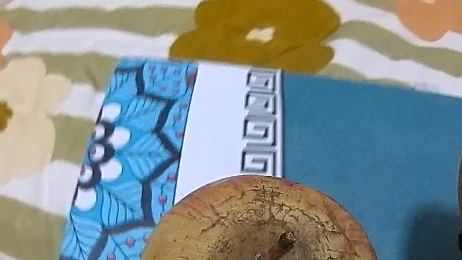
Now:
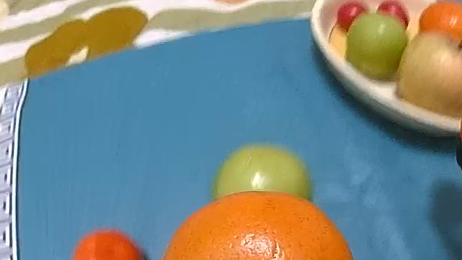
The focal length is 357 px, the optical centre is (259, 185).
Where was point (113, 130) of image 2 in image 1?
[403, 193]
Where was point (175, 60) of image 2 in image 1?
[453, 128]
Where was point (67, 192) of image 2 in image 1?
hidden
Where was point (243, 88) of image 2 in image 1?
out of view
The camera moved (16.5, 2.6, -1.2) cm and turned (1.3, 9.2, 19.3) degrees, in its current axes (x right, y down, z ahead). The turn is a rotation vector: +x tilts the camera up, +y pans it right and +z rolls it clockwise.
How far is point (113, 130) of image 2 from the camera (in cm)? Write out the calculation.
In image 1: (403, 193)
Lens distortion: too large to triangulate
Depth ≈ 24.7 cm
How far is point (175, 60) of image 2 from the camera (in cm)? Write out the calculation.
In image 1: (453, 128)
Lens distortion: too large to triangulate
Depth ≈ 29.0 cm
